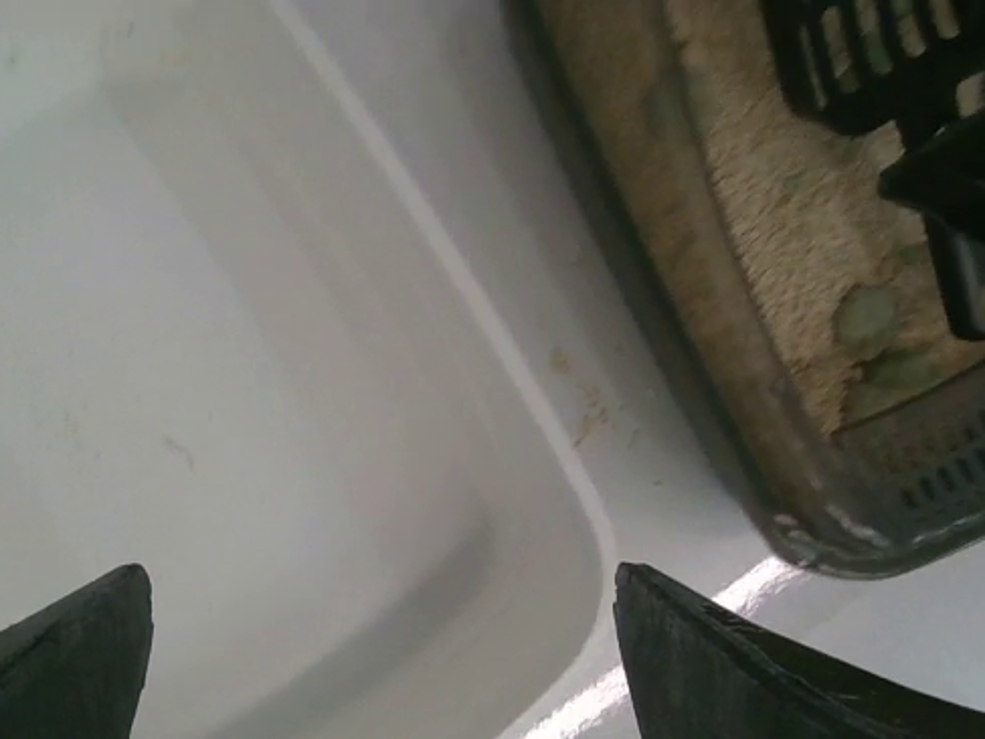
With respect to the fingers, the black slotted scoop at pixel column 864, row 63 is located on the right.
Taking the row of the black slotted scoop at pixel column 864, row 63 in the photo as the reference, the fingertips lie below it.
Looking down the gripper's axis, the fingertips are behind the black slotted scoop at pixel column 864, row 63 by 10 in.
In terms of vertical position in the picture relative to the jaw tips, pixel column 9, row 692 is further down.
